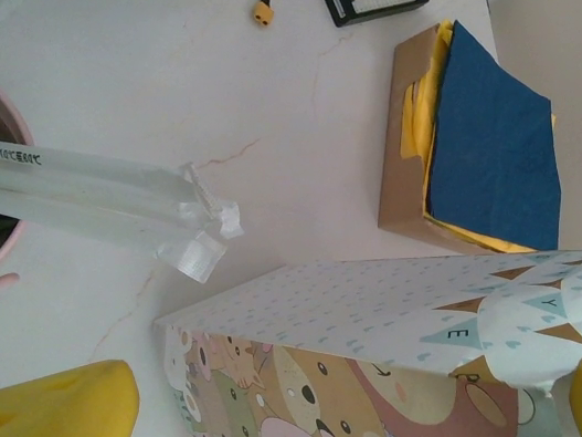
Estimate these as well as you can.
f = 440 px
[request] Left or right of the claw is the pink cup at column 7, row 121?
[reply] Left.
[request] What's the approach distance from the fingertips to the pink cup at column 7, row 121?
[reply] 9.1 centimetres.
